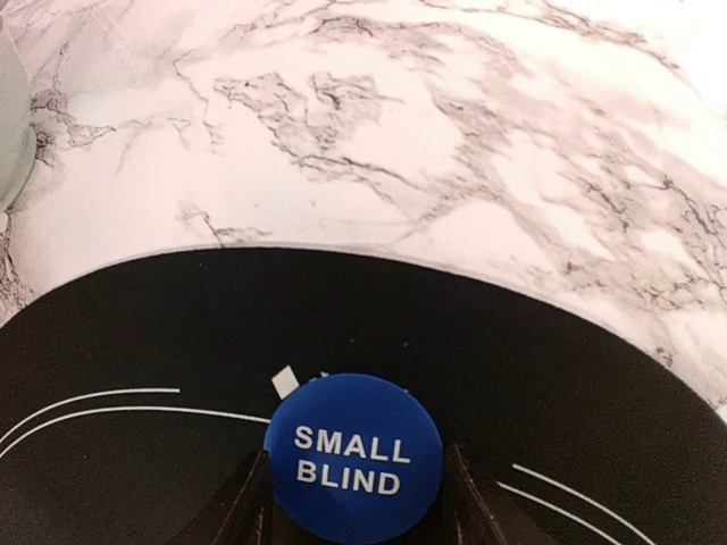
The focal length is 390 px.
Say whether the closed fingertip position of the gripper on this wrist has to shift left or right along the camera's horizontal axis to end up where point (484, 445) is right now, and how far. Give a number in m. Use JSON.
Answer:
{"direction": "right", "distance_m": 0.034}

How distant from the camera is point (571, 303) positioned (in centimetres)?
10.2

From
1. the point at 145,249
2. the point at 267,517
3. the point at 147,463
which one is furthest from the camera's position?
the point at 145,249

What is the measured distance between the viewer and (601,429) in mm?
90

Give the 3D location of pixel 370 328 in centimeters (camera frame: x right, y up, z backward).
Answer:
(0.5, -1.6, -10.6)

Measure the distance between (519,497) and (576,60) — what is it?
0.15m

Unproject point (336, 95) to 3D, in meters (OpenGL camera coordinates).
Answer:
(-0.006, 0.062, -0.130)

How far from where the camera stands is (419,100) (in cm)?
12.5

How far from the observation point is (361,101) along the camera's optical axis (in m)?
0.13

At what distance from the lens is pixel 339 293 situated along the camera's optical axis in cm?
11.0

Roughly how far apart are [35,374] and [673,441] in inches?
9.07

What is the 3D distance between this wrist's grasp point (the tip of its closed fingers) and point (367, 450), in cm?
0.6

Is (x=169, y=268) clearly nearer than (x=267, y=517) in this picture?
No

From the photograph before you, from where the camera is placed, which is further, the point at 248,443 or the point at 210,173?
the point at 210,173

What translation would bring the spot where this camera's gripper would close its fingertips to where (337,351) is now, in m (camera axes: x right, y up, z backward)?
(-0.006, 0.029, -0.012)

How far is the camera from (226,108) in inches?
5.34

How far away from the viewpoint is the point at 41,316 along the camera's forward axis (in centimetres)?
12.5

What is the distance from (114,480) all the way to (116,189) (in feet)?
0.36

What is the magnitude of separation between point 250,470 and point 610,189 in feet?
0.44

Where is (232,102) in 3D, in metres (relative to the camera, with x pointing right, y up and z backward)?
(-0.047, 0.064, -0.136)

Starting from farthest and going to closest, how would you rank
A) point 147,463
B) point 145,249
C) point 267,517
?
point 145,249
point 147,463
point 267,517

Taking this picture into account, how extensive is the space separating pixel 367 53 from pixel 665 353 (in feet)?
0.48

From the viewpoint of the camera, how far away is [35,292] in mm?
131

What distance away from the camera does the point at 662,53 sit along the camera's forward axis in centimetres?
11.8

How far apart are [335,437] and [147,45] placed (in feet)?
0.64

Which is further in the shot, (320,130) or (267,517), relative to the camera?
(320,130)

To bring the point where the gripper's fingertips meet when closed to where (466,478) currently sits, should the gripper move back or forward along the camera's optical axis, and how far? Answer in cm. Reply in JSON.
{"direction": "back", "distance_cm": 1.8}
